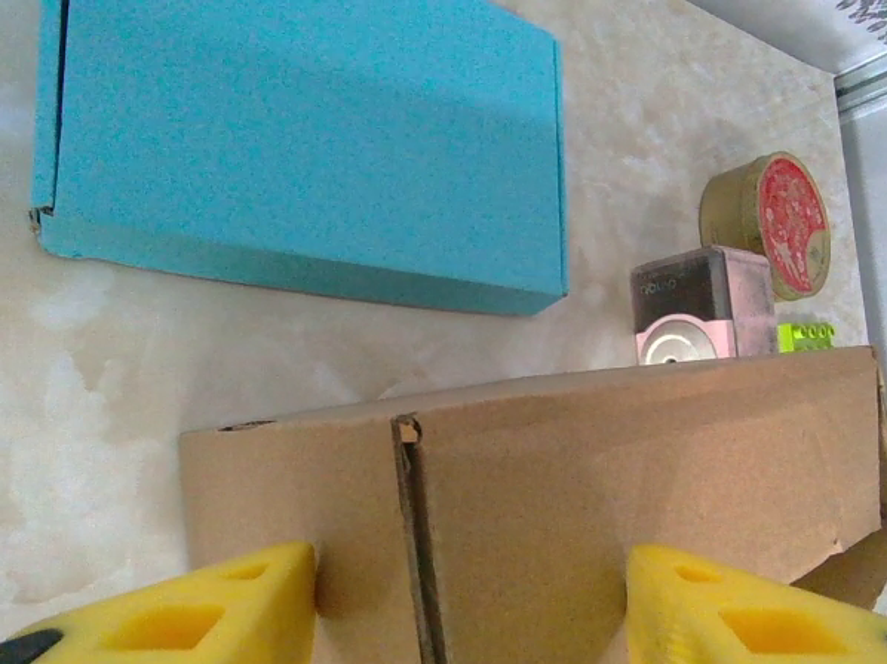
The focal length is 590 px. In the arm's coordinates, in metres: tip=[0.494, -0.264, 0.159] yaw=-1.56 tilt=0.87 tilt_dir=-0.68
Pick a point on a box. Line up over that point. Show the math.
Box: at (472, 518)
Spot straight below the gripper: (469, 573)
Gap right in the picture ≈ -0.012 m
Gap up in the picture ≈ 0.010 m
Picture right, in the arm's axes = (cos(yaw), sin(yaw)) = (cos(-1.56), sin(-1.56)) = (0.011, -1.000)
Picture up, in the arm's axes = (-sin(yaw), cos(yaw)) = (1.000, 0.011)
Move = gap right × picture right + gap up × picture up = -0.012 × (0.011, -1.000) + 0.010 × (1.000, 0.011) = (0.010, 0.012) m
Goal = tip + move = (0.494, -0.264) + (0.010, 0.012) = (0.504, -0.252) m
Distance to move = √(0.010² + 0.012²) = 0.016 m
Lined up already (within 0.02 m)? 0.016 < 0.02, so yes
